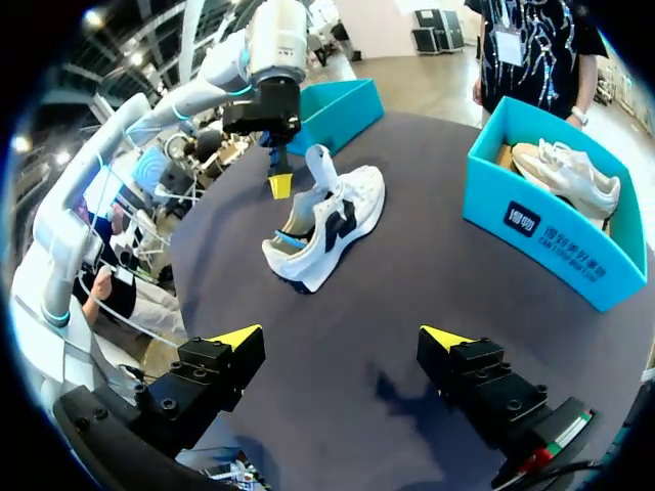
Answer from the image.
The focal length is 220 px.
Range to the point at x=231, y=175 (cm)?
82.7 cm
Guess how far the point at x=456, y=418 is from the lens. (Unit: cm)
20.3 cm
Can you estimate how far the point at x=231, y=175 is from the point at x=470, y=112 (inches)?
95.3 in
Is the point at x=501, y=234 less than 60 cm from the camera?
yes
